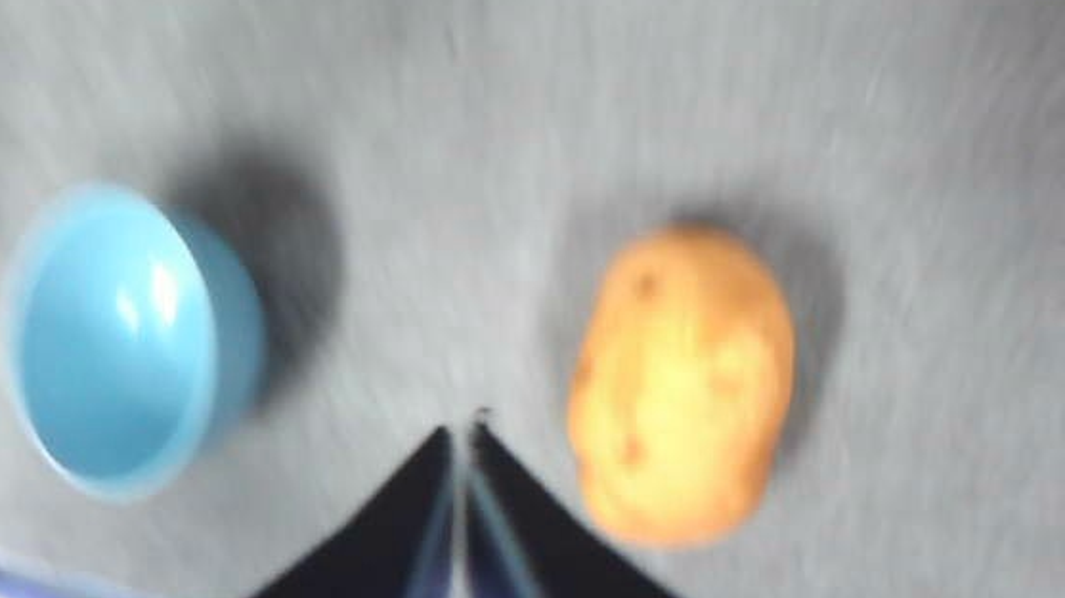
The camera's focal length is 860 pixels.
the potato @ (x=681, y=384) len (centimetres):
9.5
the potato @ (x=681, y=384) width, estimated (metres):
0.061
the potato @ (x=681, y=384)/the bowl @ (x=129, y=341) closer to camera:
potato
